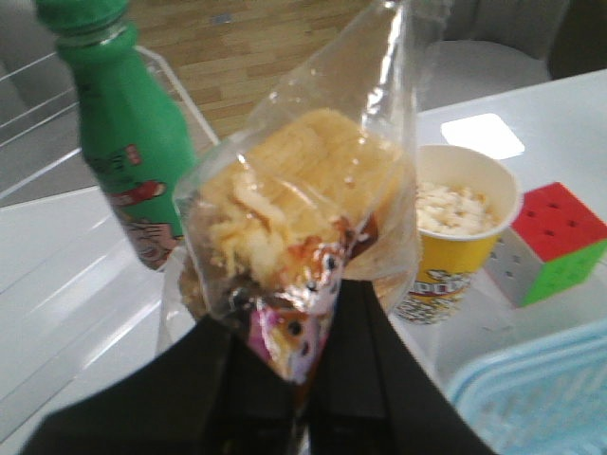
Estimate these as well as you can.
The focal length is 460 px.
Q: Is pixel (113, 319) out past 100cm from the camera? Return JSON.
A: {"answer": false}
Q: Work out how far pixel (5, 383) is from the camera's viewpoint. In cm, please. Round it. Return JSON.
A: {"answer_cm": 51}
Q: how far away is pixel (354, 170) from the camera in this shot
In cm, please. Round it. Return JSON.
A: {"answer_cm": 11}
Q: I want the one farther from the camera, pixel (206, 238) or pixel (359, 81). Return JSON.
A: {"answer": "pixel (359, 81)"}
